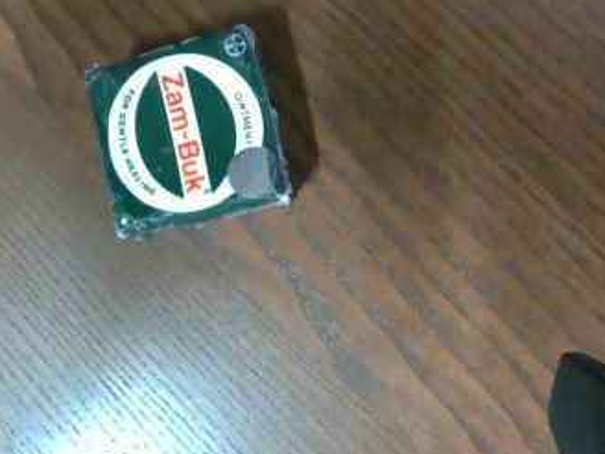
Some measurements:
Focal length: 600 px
In this image, how far are the gripper's fingertips from the green packet, in cm? Round it. Tell me briefly. It measures 13 cm.
